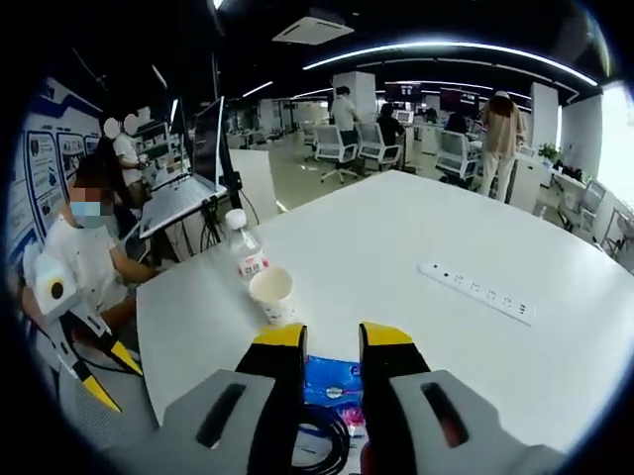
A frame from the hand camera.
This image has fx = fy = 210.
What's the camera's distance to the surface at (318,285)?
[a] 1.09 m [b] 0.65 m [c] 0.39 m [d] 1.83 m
[c]
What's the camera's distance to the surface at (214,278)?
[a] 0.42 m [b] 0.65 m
[a]
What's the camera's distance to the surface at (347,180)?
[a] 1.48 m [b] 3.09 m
[b]
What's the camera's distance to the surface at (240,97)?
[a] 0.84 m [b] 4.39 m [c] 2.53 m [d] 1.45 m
[b]
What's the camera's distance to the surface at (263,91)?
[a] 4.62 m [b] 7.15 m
[a]
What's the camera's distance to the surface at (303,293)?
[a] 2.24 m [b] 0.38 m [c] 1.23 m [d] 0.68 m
[b]
